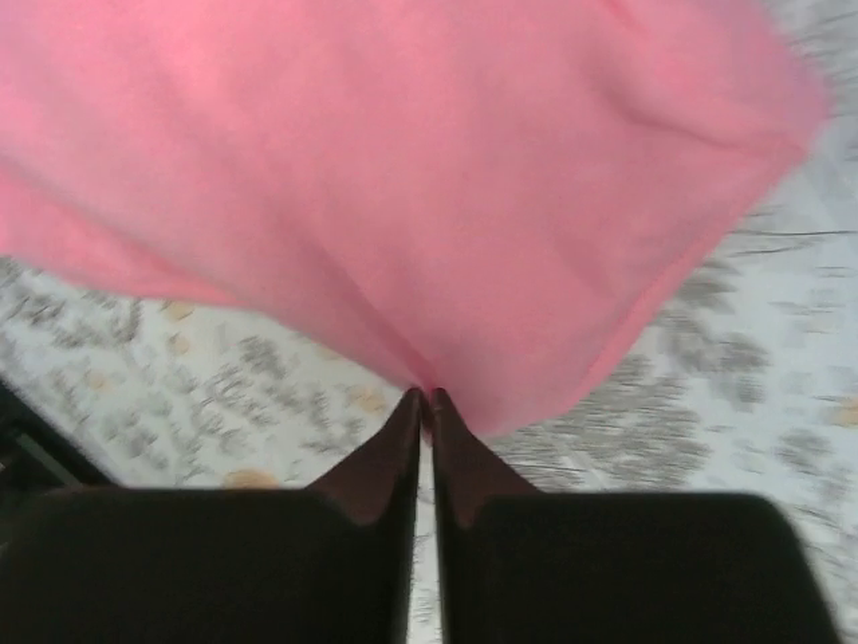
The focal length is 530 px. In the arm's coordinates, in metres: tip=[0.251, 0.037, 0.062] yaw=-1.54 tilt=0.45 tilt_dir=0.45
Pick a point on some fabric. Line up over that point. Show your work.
Fabric: at (402, 173)
Spot straight below the gripper: (453, 318)
Gap right in the image ≈ -0.019 m
Gap up in the image ≈ 0.052 m
Image right, in the arm's axes = (cos(yaw), sin(yaw)) = (cos(-1.54), sin(-1.54)) = (0.031, -1.000)
Image up, in the arm's axes = (-sin(yaw), cos(yaw)) = (1.000, 0.031)
Move = gap right · image right + gap up · image up = -0.019 · (0.031, -1.000) + 0.052 · (1.000, 0.031) = (0.051, 0.021) m
Target = tip + move = (0.251, 0.037) + (0.051, 0.021) = (0.302, 0.058) m
Length of the move = √(0.051² + 0.021²) = 0.055 m
Lined up before the move (within 0.02 m)? 0.055 ≥ 0.02, so no
